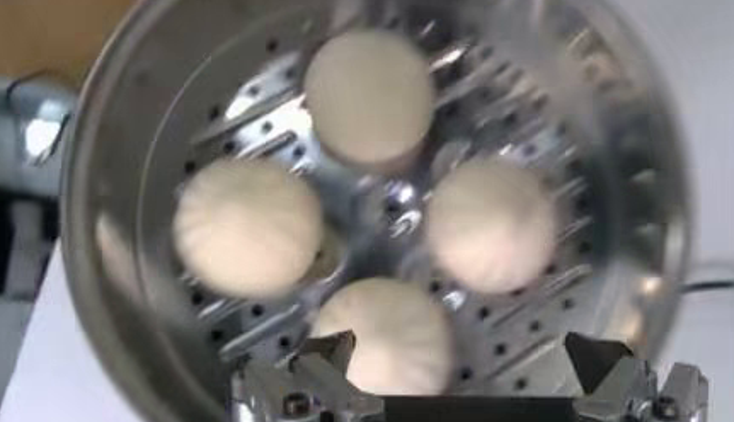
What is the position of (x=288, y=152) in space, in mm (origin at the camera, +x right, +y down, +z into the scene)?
(-45, -35, 339)

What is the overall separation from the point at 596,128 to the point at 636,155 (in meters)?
0.035

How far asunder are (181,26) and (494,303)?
225mm

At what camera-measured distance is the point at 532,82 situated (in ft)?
1.090

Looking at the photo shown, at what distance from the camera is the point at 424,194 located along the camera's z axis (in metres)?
0.328

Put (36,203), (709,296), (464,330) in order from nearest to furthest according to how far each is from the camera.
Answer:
(464,330) → (709,296) → (36,203)

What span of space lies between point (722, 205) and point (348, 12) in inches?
15.38

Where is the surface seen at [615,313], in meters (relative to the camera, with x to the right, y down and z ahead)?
(0.132, 0.055, 0.282)

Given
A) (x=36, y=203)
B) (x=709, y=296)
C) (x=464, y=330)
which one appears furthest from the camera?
(x=36, y=203)

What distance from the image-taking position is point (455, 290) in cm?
31.6

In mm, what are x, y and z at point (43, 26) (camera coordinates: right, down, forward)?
(-692, -399, 1291)

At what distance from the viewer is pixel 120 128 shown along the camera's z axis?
0.959 ft

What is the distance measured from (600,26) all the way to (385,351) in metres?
0.205

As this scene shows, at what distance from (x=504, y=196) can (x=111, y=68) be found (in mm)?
201

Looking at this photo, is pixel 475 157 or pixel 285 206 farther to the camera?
pixel 475 157

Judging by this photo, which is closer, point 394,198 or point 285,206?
point 285,206

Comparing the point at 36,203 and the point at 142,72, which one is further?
the point at 36,203

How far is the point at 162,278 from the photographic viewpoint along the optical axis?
31.6cm

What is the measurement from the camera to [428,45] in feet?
1.141

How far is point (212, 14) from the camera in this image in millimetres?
315

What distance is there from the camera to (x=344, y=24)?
35.5 centimetres

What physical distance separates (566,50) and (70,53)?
49.09 inches

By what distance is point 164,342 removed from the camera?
300 mm
